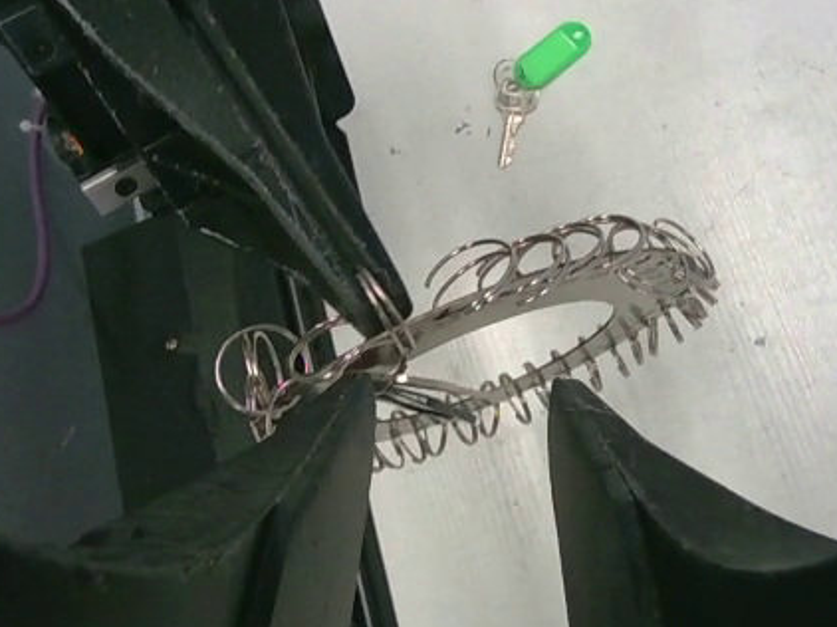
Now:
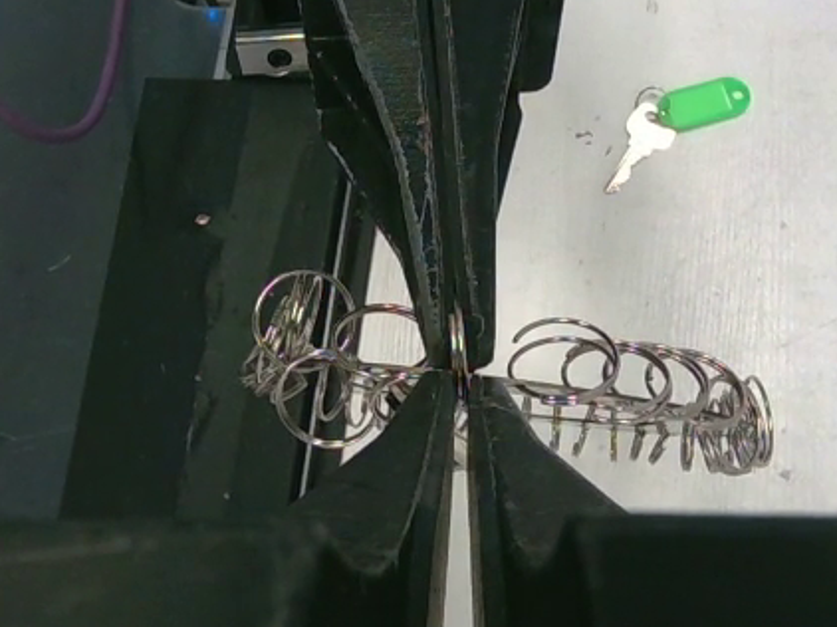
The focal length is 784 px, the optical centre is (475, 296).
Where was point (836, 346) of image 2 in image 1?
[755, 209]
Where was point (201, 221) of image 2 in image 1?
[171, 346]
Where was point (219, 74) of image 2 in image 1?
[140, 216]
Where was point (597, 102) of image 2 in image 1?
[463, 94]
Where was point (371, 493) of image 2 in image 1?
on the gripper
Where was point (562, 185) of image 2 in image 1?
[461, 178]
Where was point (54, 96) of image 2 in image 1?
[12, 296]
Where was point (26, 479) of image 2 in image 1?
out of view
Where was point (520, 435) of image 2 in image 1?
on the gripper
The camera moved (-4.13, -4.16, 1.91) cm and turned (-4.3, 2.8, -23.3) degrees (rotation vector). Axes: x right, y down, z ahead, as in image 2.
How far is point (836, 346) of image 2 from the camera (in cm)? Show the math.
Same point in image 1: (755, 209)
Lens distortion: small
Corrected for the turn = (755, 209) rotated by (4.3, -2.8, 23.3) degrees = (738, 262)
Parallax in x = 738 - 836 = -98 px
Pixels from centre = 738 - 475 = 263 px
Depth = (focal length * move right - pixels from centre * move ahead) / parallax = (784 * (-4.13) - 263 * 1.91) / (-98) = (-3237.92 - 502.33) / (-98) = -3740.25 / (-98) = 38.2 cm
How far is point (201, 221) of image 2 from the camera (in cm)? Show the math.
Same point in image 1: (171, 346)
Lens distortion: small
Corrected for the turn = (171, 346) rotated by (4.3, -2.8, 23.3) degrees = (143, 154)
Parallax in y = 154 - 221 = -67 px
Pixels from centre = 154 - 296 = -142 px
Depth = (focal length * move down - pixels from centre * move ahead) / parallax = (784 * (-4.16) - (-142) * 1.91) / (-67) = (-3261.44 - (-271.22)) / (-67) = -2990.22 / (-67) = 44.6 cm
